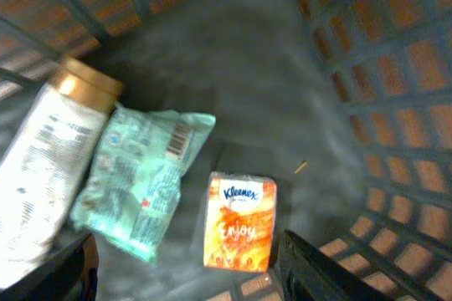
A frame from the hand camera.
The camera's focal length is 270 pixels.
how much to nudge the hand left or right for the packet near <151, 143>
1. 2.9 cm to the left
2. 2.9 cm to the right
1.
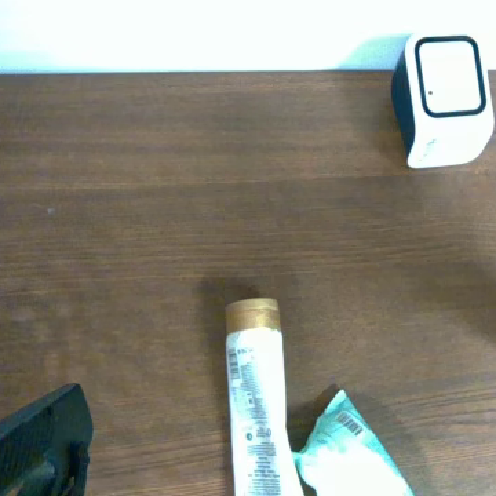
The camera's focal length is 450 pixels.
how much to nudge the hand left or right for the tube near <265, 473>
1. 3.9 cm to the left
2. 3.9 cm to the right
1.
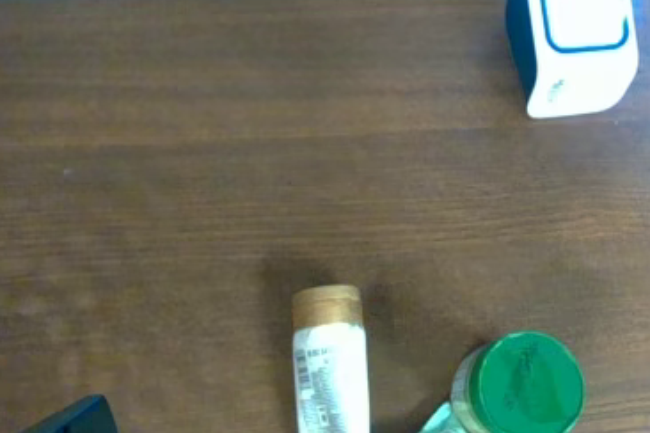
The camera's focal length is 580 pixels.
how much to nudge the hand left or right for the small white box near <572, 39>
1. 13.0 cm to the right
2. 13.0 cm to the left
1.
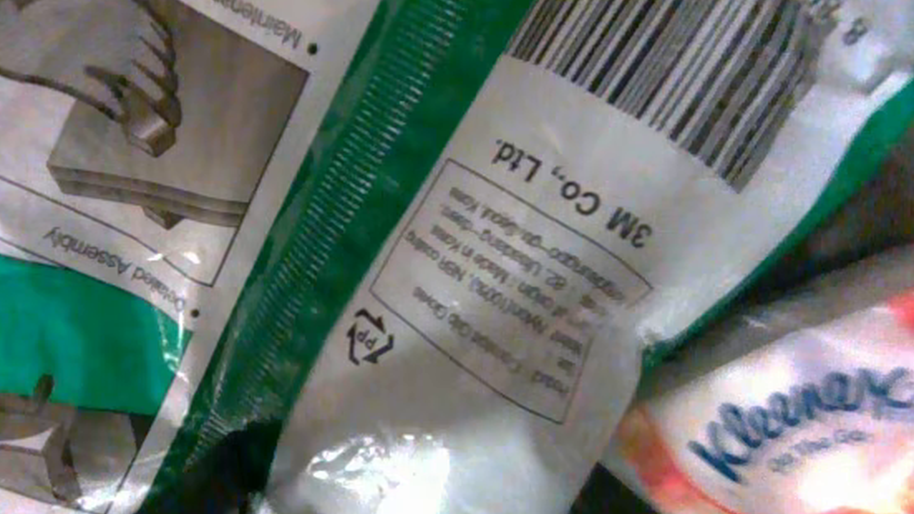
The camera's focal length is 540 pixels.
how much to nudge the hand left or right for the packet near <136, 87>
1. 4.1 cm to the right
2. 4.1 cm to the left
2.
